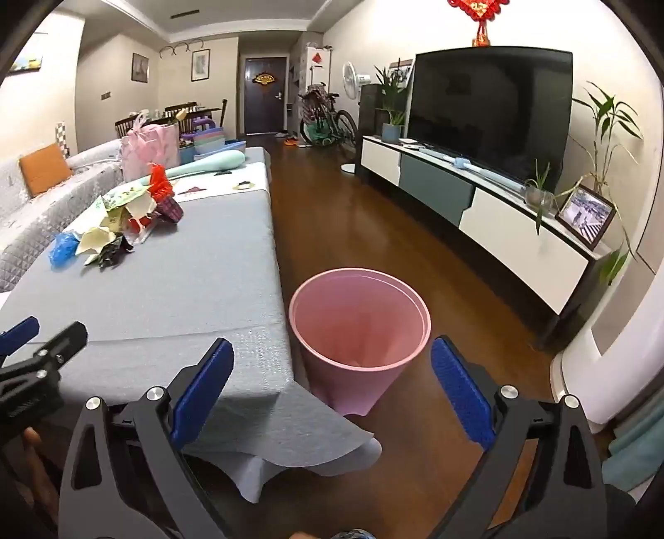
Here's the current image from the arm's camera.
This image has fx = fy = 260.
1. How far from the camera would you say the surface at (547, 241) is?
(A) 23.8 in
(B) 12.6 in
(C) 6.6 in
A
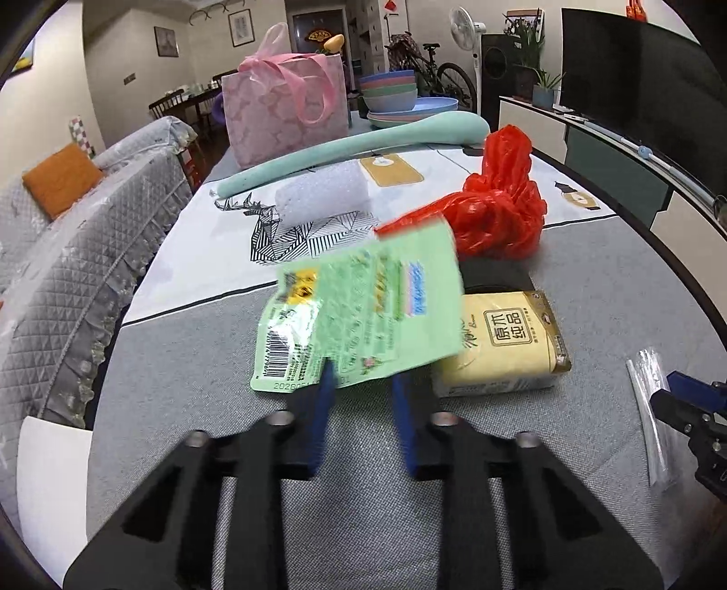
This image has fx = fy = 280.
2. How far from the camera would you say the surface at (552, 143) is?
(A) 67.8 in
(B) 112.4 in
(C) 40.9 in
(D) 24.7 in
C
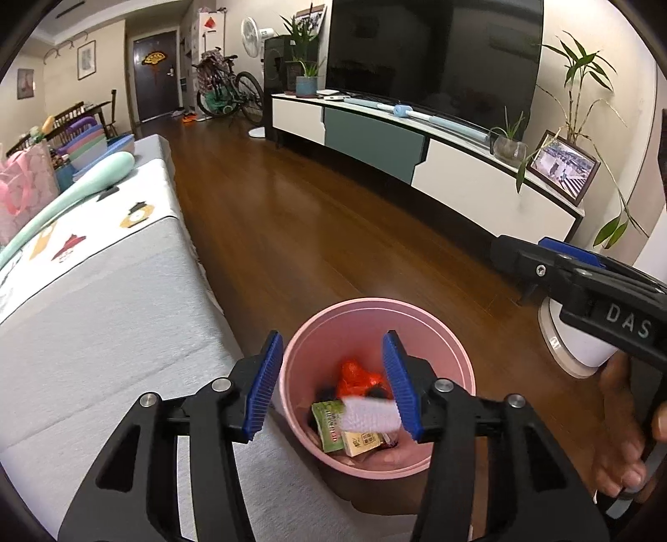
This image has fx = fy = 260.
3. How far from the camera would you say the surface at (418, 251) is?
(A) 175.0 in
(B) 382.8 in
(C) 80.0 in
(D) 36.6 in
D
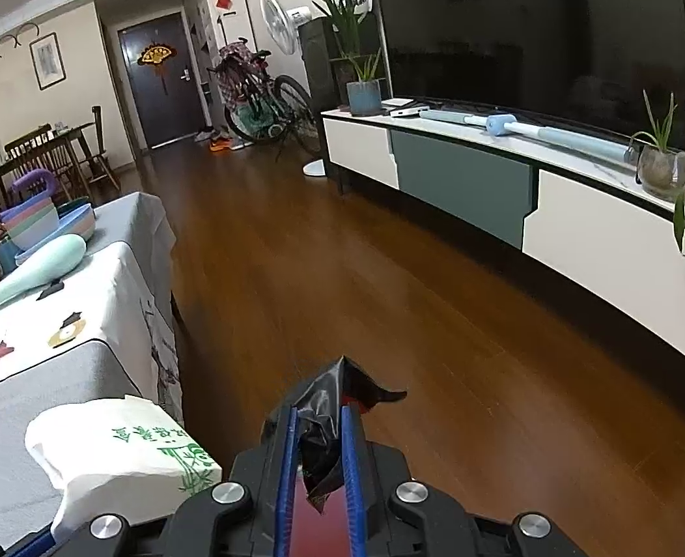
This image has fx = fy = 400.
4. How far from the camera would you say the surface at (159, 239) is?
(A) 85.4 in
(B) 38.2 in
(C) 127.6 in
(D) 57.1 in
B
